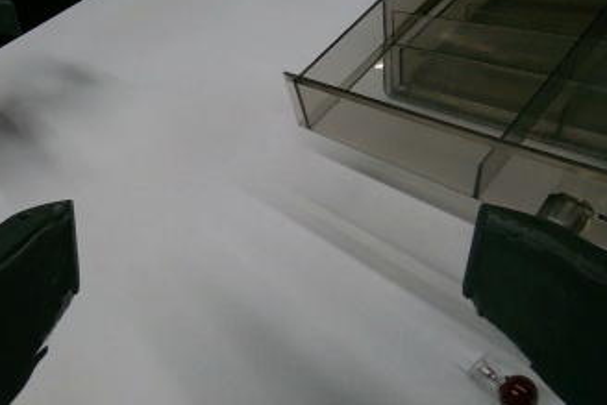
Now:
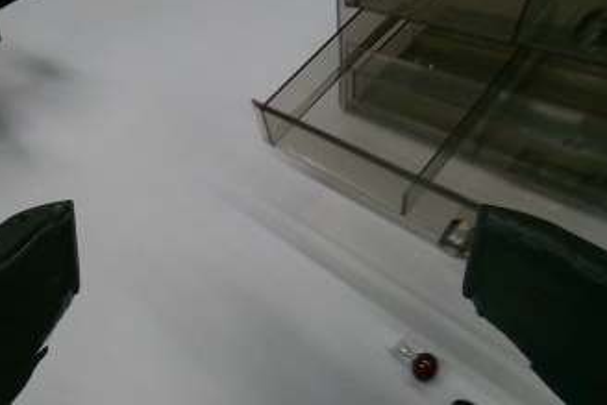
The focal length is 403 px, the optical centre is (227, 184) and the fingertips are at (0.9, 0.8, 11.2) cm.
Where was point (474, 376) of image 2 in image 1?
out of view
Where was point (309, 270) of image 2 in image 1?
[356, 273]
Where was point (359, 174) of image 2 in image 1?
[418, 149]
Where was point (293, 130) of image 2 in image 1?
[337, 105]
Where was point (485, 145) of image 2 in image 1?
[569, 123]
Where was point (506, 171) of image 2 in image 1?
[599, 151]
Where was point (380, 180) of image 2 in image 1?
[446, 152]
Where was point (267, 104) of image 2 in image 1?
[303, 75]
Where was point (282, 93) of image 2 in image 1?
[321, 61]
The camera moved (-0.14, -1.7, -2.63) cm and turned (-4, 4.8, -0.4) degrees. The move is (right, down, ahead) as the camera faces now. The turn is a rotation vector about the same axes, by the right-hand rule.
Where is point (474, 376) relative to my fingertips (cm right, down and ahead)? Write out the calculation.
Match in image 1: out of view, so can't triangulate
Estimated depth ≈ 15.4 cm
Right of the camera ≈ 9.6 cm
Down from the camera ≈ 7.4 cm
From the fingertips = (right, down, depth) - fingertips = (9.6, 7.4, 15.4) - (0.9, 0.8, 11.2) = (8.7, 6.6, 4.2) cm
Would the fingertips close on that exact spot? no
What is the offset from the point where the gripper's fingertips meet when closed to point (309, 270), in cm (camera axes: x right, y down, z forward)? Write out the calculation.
Match in image 1: (356, 273)
Lens distortion: small
With the camera's turn undone = (356, 273) rotated by (4, -4.8, 0.4) degrees = (318, 243)
Disparity in y = 243 - 270 = -27 px
Pixels from centre = 243 - 184 = 59 px
Depth = (focal length × move down - pixels from centre × move ahead) / disparity = (403 × (-1.7) - 59 × (-2.63)) / (-27) = (-685.1 - (-155.17)) / (-27) = -529.93 / (-27) = 19.6 cm
Right of the camera = (x - centre x) × depth / focal length = (309 - 227) × 19.6 / 403 = 4.0 cm
Down from the camera = (y - centre y) × depth / focal length = (270 - 184) × 19.6 / 403 = 4.2 cm
From the fingertips = (right, down, depth) - fingertips = (4.0, 4.2, 19.6) - (0.9, 0.8, 11.2) = (3.1, 3.4, 8.4) cm
Would the fingertips close on that exact spot? no
